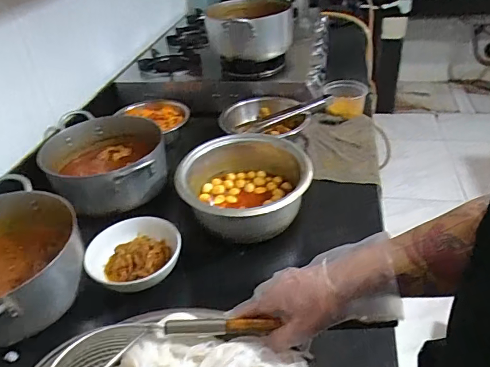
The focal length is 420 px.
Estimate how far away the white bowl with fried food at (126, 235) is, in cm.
78.4
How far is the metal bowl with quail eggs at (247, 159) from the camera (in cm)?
87.3
